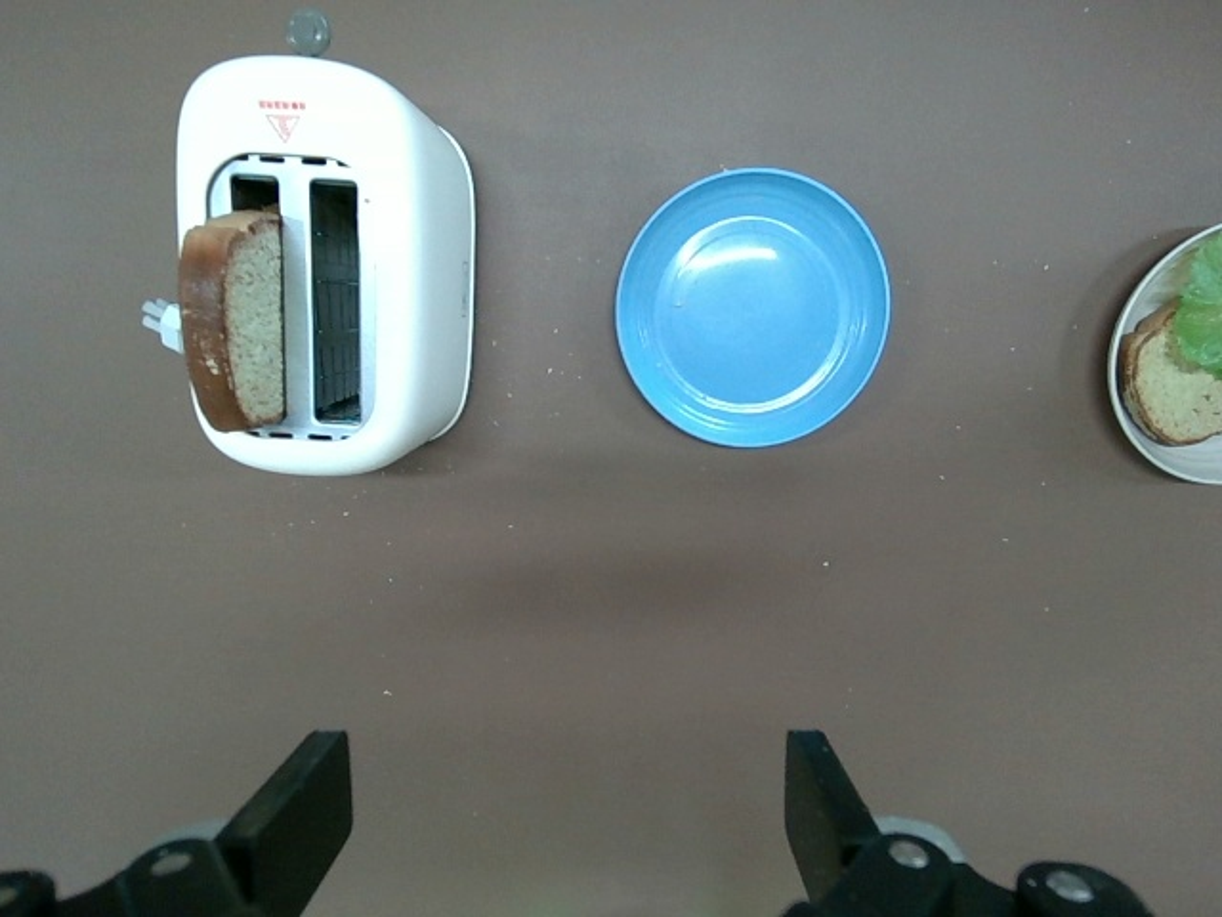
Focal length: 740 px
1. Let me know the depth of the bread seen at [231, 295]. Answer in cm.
33.7
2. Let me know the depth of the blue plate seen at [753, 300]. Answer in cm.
54.7
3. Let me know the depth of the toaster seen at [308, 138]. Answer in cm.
37.7
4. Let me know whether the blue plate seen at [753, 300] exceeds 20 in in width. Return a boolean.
false
